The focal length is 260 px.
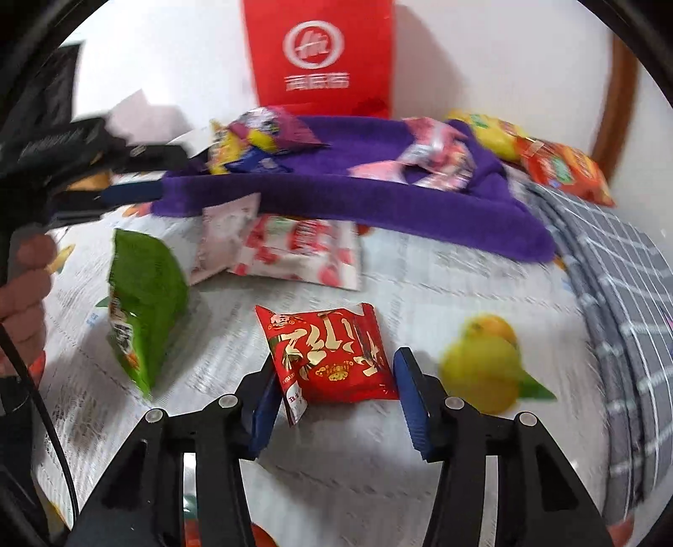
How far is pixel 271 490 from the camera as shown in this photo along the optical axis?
8.2 centimetres

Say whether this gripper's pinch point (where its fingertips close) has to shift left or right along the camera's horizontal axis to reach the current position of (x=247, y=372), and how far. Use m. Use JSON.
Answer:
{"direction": "left", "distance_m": 0.049}

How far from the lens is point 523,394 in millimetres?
105

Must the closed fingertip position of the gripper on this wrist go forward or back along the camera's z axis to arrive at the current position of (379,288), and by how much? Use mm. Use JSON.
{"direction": "forward", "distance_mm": 26}

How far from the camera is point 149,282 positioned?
4.32 inches

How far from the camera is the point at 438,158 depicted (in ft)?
0.756

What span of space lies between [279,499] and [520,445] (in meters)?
0.094

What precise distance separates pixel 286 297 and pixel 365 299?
4.7 centimetres

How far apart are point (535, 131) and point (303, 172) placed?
487 millimetres

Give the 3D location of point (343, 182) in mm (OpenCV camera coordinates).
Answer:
(2, -74, 174)

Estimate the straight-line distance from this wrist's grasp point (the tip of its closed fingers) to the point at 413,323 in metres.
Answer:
0.043

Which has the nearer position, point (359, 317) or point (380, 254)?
point (359, 317)

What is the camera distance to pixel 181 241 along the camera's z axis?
0.194 metres

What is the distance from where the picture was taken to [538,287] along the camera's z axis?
0.496 feet

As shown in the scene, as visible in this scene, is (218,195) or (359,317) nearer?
(359,317)

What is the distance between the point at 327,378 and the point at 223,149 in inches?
9.31

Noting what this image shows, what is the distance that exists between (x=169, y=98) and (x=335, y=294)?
71.7 centimetres

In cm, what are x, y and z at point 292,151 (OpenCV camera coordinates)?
(-5.9, -16.5, 28.1)

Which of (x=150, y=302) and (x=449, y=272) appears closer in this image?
(x=150, y=302)

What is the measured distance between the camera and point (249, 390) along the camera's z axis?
8.1cm

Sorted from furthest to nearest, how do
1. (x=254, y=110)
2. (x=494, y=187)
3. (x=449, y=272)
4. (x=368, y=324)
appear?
(x=254, y=110)
(x=494, y=187)
(x=449, y=272)
(x=368, y=324)

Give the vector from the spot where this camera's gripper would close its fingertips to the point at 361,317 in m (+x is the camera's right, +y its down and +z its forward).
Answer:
(0.008, -0.023, -0.013)

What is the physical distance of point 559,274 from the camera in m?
0.158

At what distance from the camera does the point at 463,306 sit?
14.5cm

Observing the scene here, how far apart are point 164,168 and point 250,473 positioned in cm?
16.7

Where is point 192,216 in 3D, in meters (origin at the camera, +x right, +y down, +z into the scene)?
(-0.145, -0.069, 0.216)

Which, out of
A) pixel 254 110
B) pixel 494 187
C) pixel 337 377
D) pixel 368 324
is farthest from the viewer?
pixel 254 110
